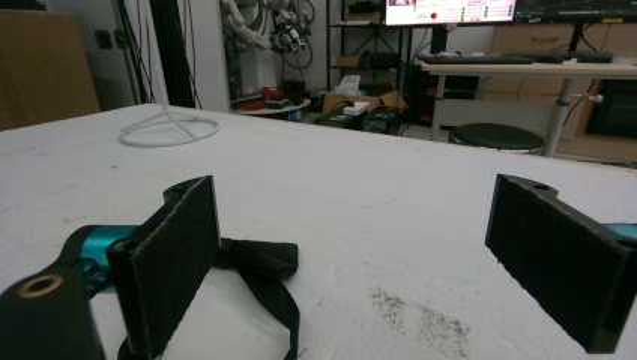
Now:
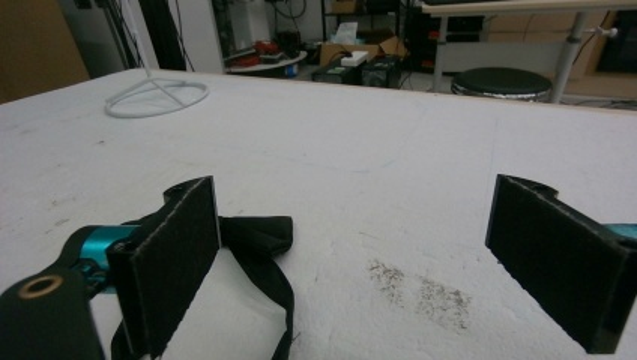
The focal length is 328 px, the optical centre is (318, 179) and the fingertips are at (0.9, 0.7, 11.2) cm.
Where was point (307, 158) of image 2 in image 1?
[312, 192]
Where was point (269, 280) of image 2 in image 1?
[275, 301]
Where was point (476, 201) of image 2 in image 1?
[474, 239]
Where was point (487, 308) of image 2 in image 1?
[486, 338]
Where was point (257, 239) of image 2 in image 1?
[264, 260]
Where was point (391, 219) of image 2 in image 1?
[392, 252]
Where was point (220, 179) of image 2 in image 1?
[228, 206]
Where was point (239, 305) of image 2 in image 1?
[244, 324]
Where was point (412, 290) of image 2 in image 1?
[413, 318]
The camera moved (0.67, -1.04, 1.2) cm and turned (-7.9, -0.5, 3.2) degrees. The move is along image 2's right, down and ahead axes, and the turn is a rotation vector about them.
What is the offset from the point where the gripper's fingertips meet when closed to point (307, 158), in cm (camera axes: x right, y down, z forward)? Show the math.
Match in image 1: (312, 192)
Lens distortion: small
Without the rotation = (312, 192) rotated by (7.9, 0.5, -3.2) degrees = (314, 147)
Disparity in y = 147 - 158 = -11 px
Pixels from centre = 147 - 179 = -32 px
Depth = (focal length * move down - pixels from centre * move ahead) / disparity = (328 * (-1.04) - (-32) * 1.2) / (-11) = (-341.12 - (-38.4)) / (-11) = -302.72 / (-11) = 27.5 cm
Right of the camera = (x - centre x) * depth / focal length = (307 - 318) * 27.5 / 328 = -0.9 cm
Down from the camera = (y - centre y) * depth / focal length = (158 - 179) * 27.5 / 328 = -1.8 cm
Offset = (right, down, depth) - fingertips = (-0.9, -1.8, 27.5) - (0.9, 0.7, 11.2) = (-1.8, -2.5, 16.3) cm
Is that point where the fingertips would close? no
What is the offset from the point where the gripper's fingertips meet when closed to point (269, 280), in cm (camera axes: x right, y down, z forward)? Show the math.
Match in image 1: (275, 301)
Lens distortion: small
Without the rotation = (275, 301) rotated by (7.9, 0.5, -3.2) degrees = (285, 254)
Disparity in y = 254 - 280 = -26 px
Pixels from centre = 254 - 179 = 75 px
Depth = (focal length * move down - pixels from centre * move ahead) / disparity = (328 * (-1.04) - 75 * 1.2) / (-26) = (-341.12 - 90) / (-26) = -431.12 / (-26) = 16.6 cm
Right of the camera = (x - centre x) * depth / focal length = (269 - 318) * 16.6 / 328 = -2.5 cm
Down from the camera = (y - centre y) * depth / focal length = (280 - 179) * 16.6 / 328 = 5.1 cm
Offset = (right, down, depth) - fingertips = (-2.5, 5.1, 16.6) - (0.9, 0.7, 11.2) = (-3.4, 4.4, 5.4) cm
Is that point where the fingertips would close? no
